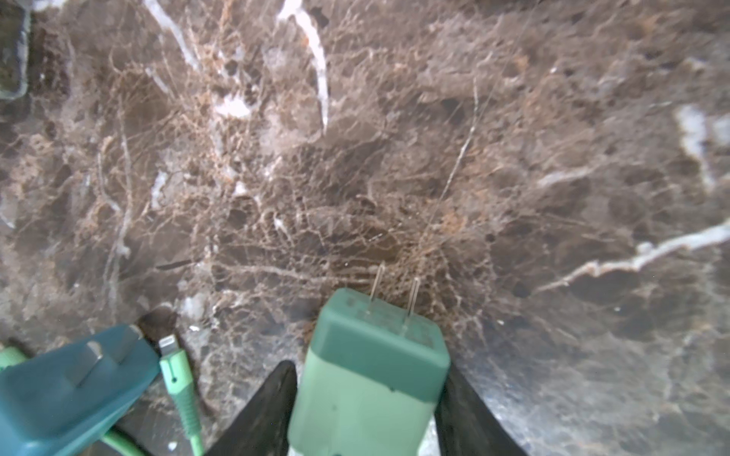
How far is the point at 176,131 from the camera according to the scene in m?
0.108

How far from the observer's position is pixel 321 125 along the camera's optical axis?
3.94 inches

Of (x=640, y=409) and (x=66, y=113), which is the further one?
(x=66, y=113)

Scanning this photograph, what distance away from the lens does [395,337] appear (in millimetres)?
74

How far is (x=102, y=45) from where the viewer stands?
0.363ft

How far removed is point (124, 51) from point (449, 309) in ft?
0.550

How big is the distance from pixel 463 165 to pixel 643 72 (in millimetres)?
64

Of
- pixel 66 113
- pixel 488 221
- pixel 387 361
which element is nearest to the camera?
pixel 387 361

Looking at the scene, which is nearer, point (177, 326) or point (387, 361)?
point (387, 361)

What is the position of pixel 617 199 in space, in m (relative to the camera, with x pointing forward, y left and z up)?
(0.088, -0.087, 0.008)

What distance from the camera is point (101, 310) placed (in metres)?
0.116

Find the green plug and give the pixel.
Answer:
(371, 375)

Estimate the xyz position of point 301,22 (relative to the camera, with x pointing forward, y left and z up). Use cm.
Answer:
(9.9, 2.5, 7.4)

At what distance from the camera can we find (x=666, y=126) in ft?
0.280

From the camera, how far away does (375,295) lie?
0.097 m

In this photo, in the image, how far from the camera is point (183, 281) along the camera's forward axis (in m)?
0.110

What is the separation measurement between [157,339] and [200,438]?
0.044m

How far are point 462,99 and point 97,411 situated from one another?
0.530 ft
